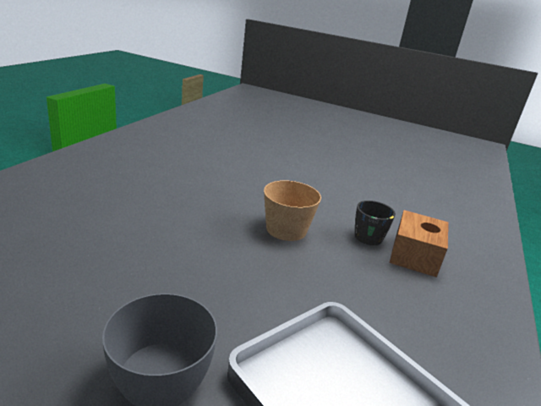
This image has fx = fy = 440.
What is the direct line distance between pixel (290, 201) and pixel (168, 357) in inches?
14.8
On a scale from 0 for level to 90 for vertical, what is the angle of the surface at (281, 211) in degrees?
81
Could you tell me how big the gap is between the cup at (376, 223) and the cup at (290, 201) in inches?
2.7
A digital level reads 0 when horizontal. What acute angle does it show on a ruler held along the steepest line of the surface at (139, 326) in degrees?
77
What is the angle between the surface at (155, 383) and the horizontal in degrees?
87
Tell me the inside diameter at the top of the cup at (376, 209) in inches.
2.4
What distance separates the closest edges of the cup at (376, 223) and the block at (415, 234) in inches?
0.5
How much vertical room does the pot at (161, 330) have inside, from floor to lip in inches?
2.5
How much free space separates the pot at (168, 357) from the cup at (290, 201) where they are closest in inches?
10.0
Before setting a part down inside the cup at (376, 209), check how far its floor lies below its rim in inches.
2.1
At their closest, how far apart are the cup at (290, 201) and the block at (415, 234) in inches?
5.2
